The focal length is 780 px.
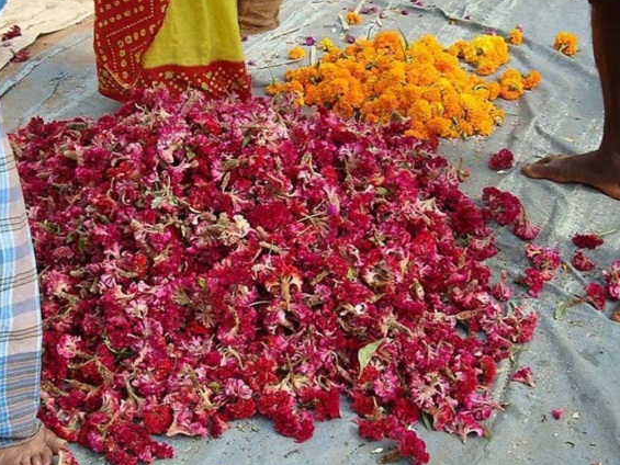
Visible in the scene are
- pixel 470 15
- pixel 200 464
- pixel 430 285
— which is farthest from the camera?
pixel 470 15

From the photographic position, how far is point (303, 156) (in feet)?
9.11

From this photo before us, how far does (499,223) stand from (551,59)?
1743 millimetres

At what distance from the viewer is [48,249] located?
263 cm

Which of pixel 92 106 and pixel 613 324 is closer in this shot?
pixel 613 324

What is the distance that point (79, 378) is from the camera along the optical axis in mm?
2363

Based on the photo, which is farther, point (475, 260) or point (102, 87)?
point (102, 87)

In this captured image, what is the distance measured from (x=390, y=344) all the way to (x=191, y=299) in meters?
0.62

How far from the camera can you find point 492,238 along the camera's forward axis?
296 cm

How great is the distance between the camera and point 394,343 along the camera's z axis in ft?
7.90

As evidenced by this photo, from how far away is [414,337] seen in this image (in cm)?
243

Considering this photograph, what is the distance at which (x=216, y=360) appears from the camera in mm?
2339

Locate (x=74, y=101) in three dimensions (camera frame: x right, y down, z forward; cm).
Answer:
(-119, -66, 393)

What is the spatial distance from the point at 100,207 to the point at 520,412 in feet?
4.81

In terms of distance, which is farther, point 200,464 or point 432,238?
point 432,238

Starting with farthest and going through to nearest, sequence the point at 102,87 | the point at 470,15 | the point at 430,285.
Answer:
the point at 470,15, the point at 102,87, the point at 430,285

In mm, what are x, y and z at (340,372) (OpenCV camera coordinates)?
(93, 425, 2385)

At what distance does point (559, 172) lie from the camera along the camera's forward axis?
3.40m

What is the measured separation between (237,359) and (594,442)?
106 cm

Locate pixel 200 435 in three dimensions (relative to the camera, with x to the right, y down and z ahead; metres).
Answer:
(-0.32, 0.59, 2.26)

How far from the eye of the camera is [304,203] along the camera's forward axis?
2.66 m

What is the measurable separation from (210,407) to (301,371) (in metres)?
0.29

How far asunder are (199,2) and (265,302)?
5.03 ft
